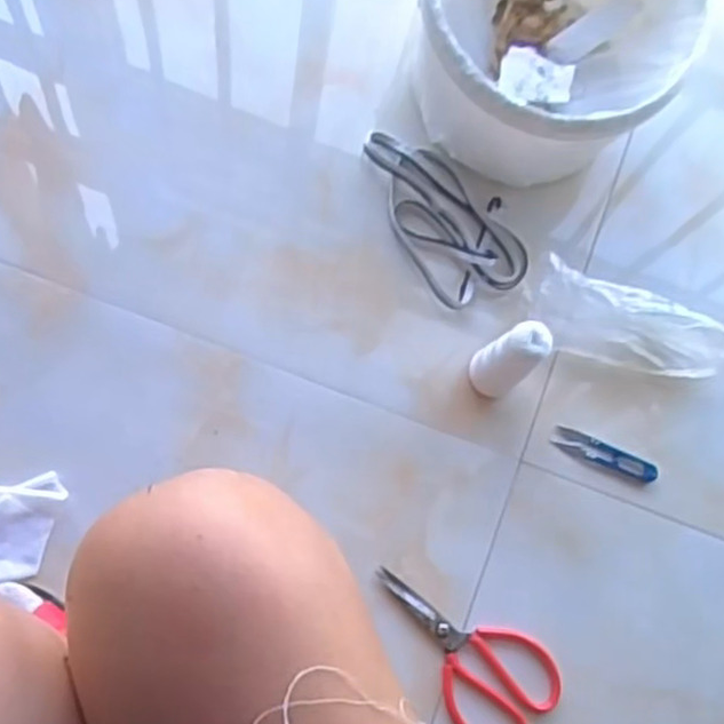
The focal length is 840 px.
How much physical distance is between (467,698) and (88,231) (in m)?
0.522

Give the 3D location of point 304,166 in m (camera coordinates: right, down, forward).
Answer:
(-0.054, -0.174, 0.799)

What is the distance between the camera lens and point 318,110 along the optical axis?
1295mm

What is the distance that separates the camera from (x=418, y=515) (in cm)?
73.6

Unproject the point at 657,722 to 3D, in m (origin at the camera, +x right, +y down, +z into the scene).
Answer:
(0.264, 0.322, 0.727)

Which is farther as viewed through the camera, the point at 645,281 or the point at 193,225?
the point at 645,281

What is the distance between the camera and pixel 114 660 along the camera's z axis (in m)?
0.296

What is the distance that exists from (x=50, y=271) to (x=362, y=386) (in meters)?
0.289

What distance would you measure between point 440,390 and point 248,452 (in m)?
0.182

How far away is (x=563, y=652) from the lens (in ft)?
2.390

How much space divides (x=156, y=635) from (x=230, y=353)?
0.466 metres

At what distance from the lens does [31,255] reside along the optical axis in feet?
2.422

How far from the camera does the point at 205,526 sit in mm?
306

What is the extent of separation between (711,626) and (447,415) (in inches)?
12.03

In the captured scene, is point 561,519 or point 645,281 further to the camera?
point 645,281

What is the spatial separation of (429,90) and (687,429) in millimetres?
384

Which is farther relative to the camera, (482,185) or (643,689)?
(482,185)

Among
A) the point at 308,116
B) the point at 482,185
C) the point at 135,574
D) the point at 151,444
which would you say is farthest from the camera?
the point at 308,116

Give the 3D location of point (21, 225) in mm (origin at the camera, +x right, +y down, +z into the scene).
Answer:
(-297, -115, 741)

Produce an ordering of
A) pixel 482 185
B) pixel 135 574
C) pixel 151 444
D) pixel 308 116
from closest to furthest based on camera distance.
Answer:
pixel 135 574, pixel 151 444, pixel 482 185, pixel 308 116

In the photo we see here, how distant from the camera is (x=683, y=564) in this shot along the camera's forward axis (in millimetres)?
760

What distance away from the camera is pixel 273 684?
287 millimetres

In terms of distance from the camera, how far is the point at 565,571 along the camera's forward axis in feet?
2.439
